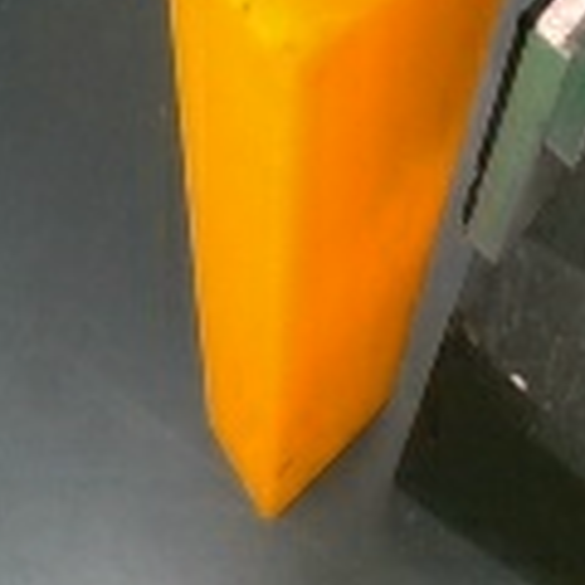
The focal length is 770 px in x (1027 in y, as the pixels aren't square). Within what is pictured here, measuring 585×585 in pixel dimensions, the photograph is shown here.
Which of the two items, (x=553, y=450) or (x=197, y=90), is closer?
(x=197, y=90)

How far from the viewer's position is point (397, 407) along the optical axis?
24.2cm

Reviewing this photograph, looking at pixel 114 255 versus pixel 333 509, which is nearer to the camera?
pixel 333 509

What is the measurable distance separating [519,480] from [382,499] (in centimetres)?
5.1

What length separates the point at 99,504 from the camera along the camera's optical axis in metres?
0.227

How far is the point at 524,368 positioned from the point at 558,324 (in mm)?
17

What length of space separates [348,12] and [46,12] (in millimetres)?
231

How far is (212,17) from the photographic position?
106 millimetres

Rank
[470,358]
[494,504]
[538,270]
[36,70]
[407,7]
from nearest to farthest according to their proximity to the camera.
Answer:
[407,7] < [470,358] < [494,504] < [538,270] < [36,70]

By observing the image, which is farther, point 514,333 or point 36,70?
point 36,70

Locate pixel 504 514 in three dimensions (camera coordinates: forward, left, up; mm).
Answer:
(206, -55, -43)

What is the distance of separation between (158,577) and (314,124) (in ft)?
0.473

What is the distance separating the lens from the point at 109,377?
9.49 inches

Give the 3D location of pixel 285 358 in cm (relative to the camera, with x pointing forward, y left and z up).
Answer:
(15.5, 0.2, -0.9)

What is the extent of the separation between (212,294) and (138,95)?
0.131 m

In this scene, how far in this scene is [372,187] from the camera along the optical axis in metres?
0.133

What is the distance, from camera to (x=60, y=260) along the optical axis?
255 mm

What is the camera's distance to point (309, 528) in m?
0.227

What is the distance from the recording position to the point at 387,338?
0.195 m

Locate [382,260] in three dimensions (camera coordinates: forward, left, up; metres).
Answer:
(0.159, -0.018, 0.005)

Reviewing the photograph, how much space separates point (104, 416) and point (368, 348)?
9.1 centimetres

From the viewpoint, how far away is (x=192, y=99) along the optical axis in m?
0.126

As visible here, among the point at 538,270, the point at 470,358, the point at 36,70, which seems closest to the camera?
the point at 470,358
